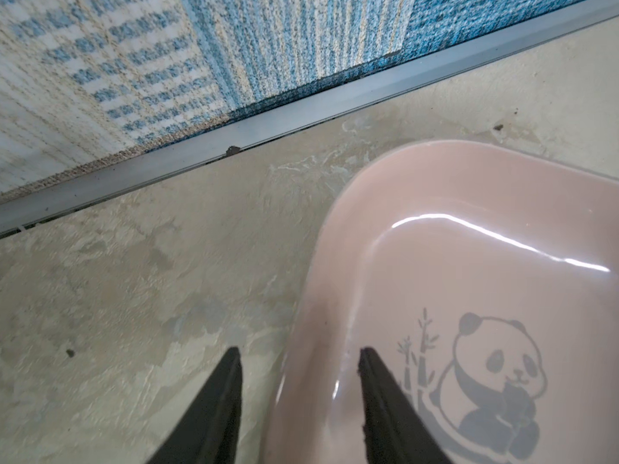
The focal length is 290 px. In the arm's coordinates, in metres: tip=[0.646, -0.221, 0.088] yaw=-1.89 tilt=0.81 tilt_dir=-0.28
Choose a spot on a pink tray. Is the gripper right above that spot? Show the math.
Pink tray: at (531, 239)
Going straight down, the gripper lands at: (310, 343)
Error right in the image ~ 0.098 m
Error up in the image ~ 0.041 m
Image right, in the arm's axes = (cos(yaw), sin(yaw)) = (cos(-1.89), sin(-1.89)) = (-0.314, -0.949)
Image up, in the arm's axes = (-sin(yaw), cos(yaw)) = (0.949, -0.314)
Move = error right * image right + error up * image up = 0.098 * (-0.314, -0.949) + 0.041 * (0.949, -0.314) = (0.008, -0.106) m
New position = tip + move = (0.646, -0.221) + (0.008, -0.106) = (0.654, -0.327) m
Length of the move = sqrt(0.008**2 + (-0.106)**2) = 0.106 m
Lined up (within 0.02 m)? 0.106 >= 0.02, so no
